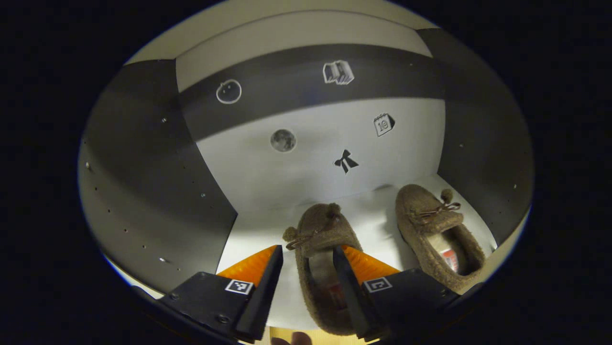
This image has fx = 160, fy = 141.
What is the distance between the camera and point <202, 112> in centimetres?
18.5 cm
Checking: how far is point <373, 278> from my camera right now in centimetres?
7.0 cm
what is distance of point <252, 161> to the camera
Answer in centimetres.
24.5 cm
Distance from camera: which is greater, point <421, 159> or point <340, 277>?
point <421, 159>
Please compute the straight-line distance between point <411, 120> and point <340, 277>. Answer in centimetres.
28.8 cm
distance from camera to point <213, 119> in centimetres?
19.6 cm
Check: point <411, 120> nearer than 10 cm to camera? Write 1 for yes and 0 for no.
0
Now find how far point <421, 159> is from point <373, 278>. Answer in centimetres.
30.2 cm
